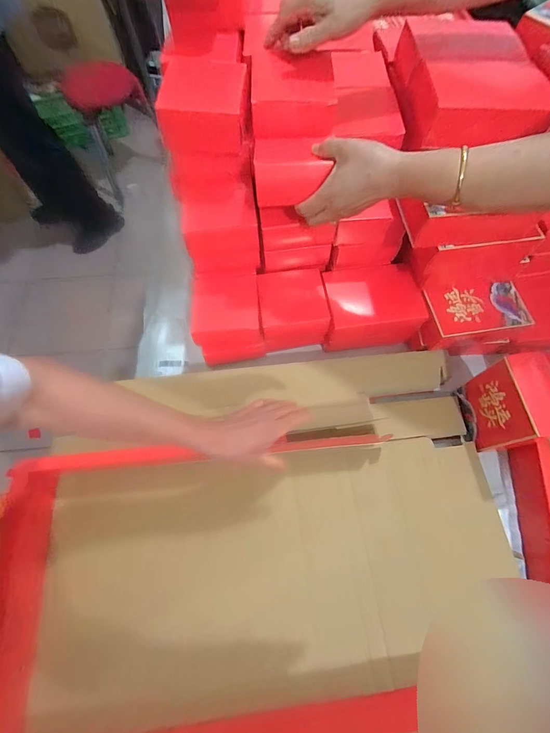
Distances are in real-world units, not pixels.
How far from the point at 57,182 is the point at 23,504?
197.7 cm

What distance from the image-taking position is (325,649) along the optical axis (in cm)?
44.7

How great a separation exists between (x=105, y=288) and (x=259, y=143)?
1.504 meters

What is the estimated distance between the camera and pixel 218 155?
50.6cm

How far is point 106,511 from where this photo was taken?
52.1 cm

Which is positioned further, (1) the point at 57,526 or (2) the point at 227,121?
(1) the point at 57,526

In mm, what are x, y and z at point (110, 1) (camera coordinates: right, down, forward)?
(-917, -2035, 1766)

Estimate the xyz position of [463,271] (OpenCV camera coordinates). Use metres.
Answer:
(0.354, -0.179, 0.595)

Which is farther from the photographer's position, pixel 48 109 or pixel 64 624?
pixel 48 109

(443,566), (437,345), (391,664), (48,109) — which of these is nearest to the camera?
(391,664)

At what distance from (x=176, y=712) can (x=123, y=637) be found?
0.384 feet

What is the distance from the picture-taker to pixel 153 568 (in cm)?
48.8

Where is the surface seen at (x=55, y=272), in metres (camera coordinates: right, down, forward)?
(-1.151, -0.492, 1.660)

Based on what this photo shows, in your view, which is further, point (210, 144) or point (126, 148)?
point (126, 148)

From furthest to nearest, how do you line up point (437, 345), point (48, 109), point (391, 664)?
point (48, 109) → point (437, 345) → point (391, 664)

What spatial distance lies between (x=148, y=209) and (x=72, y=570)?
230.4 cm

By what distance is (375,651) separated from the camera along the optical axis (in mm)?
445

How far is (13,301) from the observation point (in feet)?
5.274

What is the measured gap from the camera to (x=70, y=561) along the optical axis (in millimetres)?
493

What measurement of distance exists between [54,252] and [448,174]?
1.916 metres

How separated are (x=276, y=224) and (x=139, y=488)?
1.598ft

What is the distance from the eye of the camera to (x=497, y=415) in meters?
0.496

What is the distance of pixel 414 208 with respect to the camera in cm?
42.9
